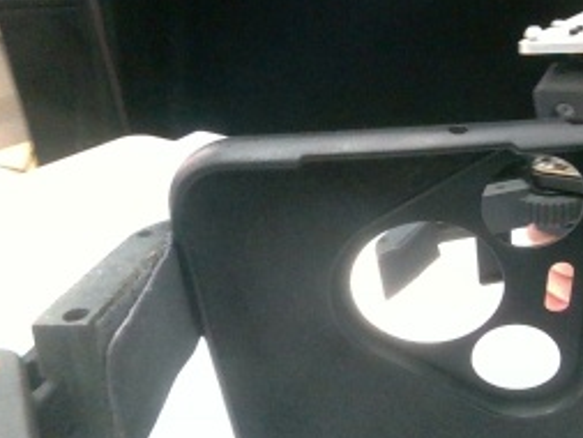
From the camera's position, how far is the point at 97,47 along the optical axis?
1383mm

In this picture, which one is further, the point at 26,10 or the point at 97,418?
the point at 26,10

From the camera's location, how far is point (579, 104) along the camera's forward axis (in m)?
0.190

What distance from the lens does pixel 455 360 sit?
0.279ft

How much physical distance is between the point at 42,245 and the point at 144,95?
1.257 meters

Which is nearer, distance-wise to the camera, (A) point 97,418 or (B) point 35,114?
(A) point 97,418

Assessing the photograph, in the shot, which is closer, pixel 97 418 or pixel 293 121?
pixel 97 418

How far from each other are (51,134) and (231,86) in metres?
0.498

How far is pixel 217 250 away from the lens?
0.271 feet

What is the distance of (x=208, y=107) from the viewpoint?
5.138 ft

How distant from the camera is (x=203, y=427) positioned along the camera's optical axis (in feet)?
0.818

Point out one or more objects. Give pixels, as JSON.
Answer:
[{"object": "black phone case", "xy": [381, 326]}]

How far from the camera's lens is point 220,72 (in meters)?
1.496

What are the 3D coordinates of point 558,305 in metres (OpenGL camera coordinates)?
(0.044, -0.014, -0.078)

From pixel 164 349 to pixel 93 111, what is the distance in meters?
1.524

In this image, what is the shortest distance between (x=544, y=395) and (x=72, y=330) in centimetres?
7.6

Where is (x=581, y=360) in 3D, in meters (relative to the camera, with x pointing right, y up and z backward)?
(0.049, -0.024, -0.079)

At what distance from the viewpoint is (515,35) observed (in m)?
1.076
